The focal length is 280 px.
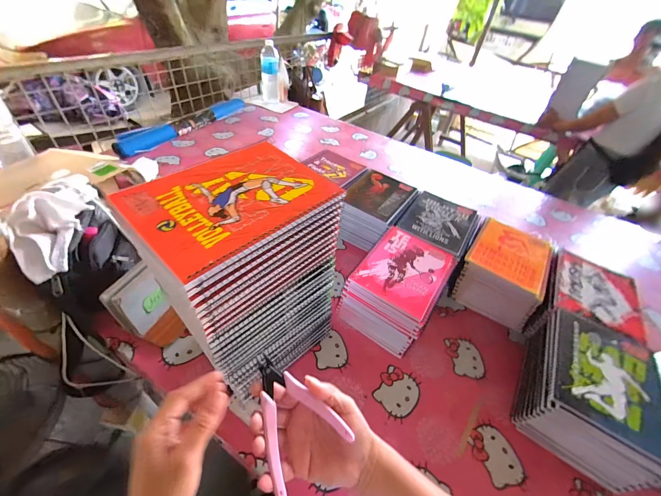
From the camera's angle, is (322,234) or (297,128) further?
(297,128)

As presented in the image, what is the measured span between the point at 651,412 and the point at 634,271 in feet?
2.335

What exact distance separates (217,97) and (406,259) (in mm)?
1139

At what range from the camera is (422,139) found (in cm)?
221.3

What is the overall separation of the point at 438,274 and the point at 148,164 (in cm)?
85.6

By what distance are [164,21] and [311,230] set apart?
2.755 metres

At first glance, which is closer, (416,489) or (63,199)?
(416,489)

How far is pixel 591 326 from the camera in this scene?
0.515 m

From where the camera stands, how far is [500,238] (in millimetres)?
674

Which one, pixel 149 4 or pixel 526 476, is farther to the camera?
pixel 149 4

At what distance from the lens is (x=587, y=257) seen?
1.041 m

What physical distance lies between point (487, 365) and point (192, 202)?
59.8cm

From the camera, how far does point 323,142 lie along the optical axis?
1.166 meters

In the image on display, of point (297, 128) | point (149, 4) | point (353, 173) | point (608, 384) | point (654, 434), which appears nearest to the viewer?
point (654, 434)

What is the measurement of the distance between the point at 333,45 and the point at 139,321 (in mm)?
1858

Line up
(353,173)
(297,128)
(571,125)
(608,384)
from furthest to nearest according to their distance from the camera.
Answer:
(571,125) > (297,128) > (353,173) > (608,384)

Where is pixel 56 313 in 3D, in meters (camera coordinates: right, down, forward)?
(-0.479, 0.114, 0.498)

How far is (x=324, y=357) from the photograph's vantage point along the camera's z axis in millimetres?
543

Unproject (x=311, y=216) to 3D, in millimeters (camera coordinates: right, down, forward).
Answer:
(-20, -33, 302)

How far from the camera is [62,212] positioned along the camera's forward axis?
0.464 m

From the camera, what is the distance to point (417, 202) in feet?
2.410

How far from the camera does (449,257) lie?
60.9 centimetres

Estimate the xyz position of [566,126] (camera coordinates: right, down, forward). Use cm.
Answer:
(138.6, -71.4, 167.0)
